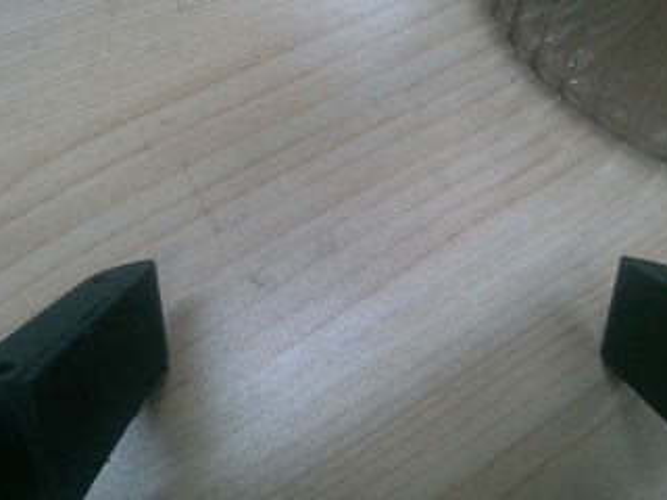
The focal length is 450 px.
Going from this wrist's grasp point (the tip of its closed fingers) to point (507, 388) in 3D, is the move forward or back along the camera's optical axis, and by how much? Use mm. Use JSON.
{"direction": "back", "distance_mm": 19}

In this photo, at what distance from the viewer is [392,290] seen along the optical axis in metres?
0.103

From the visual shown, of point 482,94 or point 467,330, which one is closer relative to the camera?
point 467,330

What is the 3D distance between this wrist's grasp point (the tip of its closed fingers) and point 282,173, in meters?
0.036

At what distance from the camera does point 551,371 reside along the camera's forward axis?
0.315 ft

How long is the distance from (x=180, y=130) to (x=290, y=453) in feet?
0.283

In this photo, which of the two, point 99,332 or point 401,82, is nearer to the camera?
point 99,332

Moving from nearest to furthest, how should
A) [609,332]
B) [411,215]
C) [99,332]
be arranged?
[99,332] < [609,332] < [411,215]

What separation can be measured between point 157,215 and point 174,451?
5.4 cm

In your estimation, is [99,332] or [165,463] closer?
[99,332]

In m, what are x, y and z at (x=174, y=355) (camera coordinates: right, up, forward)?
(-0.034, -0.023, 0.098)

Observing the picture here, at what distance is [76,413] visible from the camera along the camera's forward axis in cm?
6.1

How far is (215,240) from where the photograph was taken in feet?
0.357

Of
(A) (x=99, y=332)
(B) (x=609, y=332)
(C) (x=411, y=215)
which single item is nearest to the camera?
(A) (x=99, y=332)

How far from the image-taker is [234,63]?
13.2cm

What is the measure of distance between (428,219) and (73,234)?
0.086 meters

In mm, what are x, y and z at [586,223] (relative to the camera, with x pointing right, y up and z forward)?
(62, 6, 110)

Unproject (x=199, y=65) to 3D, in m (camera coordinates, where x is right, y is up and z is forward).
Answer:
(-0.039, 0.054, 0.132)

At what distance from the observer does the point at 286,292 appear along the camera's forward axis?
10.3cm

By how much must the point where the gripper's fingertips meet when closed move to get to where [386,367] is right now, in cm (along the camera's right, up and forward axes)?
(0.1, -1.8, -1.7)

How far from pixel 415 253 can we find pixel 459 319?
0.018 m

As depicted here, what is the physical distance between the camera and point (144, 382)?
0.256 feet

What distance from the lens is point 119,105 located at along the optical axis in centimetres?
12.6

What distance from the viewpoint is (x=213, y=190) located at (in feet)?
0.375

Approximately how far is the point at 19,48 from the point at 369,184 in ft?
0.373

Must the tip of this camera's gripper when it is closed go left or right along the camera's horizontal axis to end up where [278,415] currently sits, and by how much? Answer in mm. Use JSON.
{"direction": "left", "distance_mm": 22}

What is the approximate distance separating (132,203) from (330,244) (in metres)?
0.051
